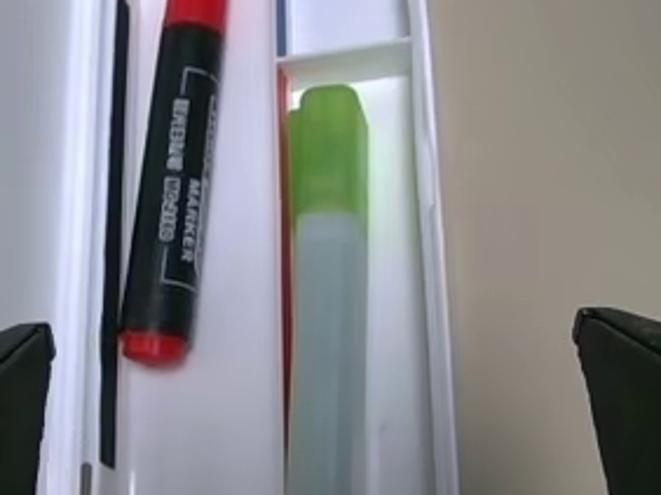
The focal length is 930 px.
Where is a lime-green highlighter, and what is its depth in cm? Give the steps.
Pixel: (329, 130)
Edge pixels: (292, 317), (367, 318)
Apparent span = √((367 - 292)² + (318 - 317)²) = 75 px
Physical span ≈ 1.8 cm
Distance from the camera = focal length · physical span / apparent span = 930 · 1.8 / 75 = 22.3 cm
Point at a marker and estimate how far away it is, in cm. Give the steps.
Pixel: (162, 282)
Edge pixels: (146, 145), (211, 154)
Apparent span = √((211 - 146)² + (154 - 145)²) = 66 px
Physical span ≈ 1.7 cm
Distance from the camera = focal length · physical span / apparent span = 930 · 1.7 / 66 = 24.0 cm
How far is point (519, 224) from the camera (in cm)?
22.4
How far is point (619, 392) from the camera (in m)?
0.108
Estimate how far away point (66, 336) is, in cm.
23.1
